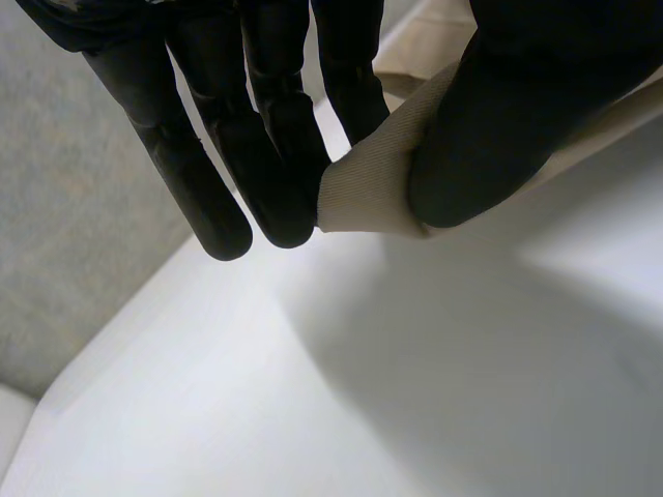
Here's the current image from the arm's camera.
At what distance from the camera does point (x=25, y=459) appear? 39.9cm.
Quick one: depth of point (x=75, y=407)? 39.5cm.
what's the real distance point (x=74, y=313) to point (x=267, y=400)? 45.4cm.
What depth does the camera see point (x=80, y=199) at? 49.7cm.
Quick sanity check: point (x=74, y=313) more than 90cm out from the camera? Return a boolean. False
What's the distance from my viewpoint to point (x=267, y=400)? 19.8cm.
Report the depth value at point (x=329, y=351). 19.3cm.
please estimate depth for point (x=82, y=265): 51.9cm.
